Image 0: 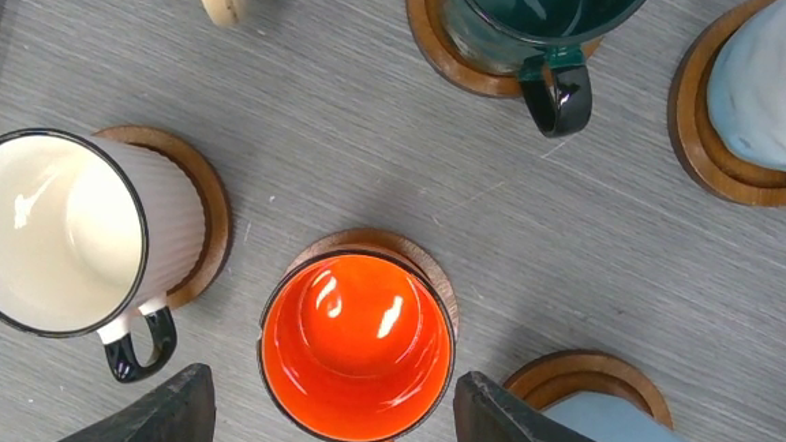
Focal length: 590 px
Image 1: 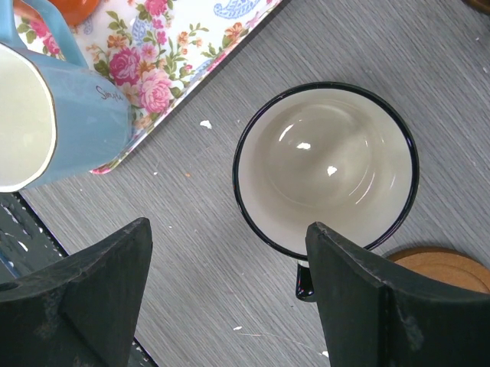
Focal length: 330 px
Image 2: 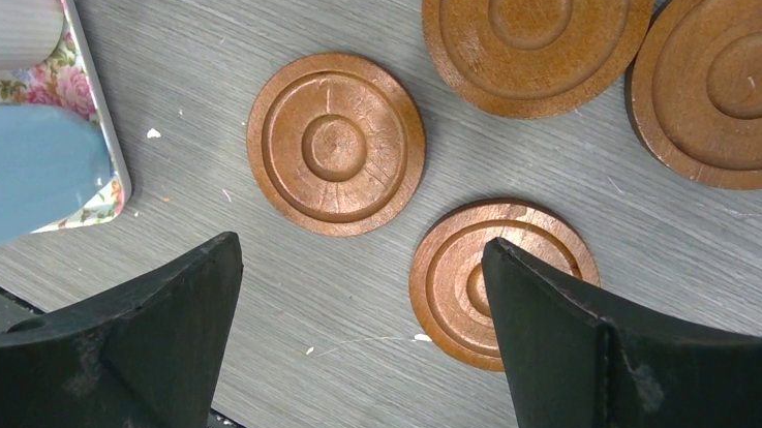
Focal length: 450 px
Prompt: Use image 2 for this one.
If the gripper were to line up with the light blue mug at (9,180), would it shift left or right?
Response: left

